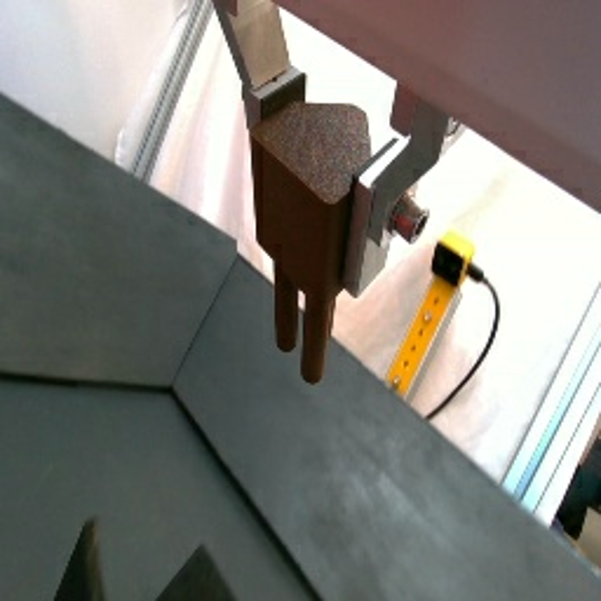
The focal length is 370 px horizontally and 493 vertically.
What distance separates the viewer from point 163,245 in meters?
0.498

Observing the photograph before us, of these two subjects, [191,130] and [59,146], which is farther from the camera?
[191,130]

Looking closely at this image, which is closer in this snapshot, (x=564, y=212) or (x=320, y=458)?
(x=320, y=458)

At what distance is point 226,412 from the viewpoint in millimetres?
451

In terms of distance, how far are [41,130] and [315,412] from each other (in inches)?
15.08

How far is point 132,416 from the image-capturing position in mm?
397

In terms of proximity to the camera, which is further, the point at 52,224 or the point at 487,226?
the point at 487,226

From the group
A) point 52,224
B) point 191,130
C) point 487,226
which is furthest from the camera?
point 191,130

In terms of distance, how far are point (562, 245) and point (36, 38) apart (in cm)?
99.1

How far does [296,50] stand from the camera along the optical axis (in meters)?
0.784

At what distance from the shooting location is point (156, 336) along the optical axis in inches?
18.32

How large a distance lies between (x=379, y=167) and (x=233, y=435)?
1.220 feet

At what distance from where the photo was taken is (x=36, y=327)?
1.145 feet

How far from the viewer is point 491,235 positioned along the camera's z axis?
1.766 ft

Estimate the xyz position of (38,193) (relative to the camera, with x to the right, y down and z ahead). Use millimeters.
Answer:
(-259, -83, 371)

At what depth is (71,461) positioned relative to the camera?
0.303 m

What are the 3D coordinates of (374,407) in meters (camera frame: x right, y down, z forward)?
(0.100, 0.097, 0.454)

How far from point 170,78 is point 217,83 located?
140 millimetres

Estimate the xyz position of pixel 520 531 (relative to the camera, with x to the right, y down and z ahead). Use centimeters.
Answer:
(22.9, 17.3, 36.7)

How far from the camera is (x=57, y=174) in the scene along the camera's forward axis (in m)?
0.390

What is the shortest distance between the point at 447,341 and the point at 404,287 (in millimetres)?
91

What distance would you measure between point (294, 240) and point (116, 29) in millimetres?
945

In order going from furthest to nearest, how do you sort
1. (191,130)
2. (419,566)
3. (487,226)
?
(191,130) > (487,226) > (419,566)
